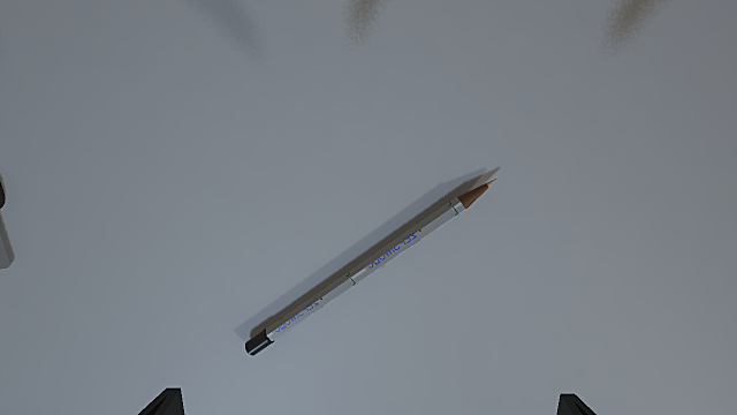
fingertip plane to the pencil: 3.4 inches
lateral move to align with the pencil: 0.1 inches to the left
distance from fingertips to pixel 562,70: 5.8 inches
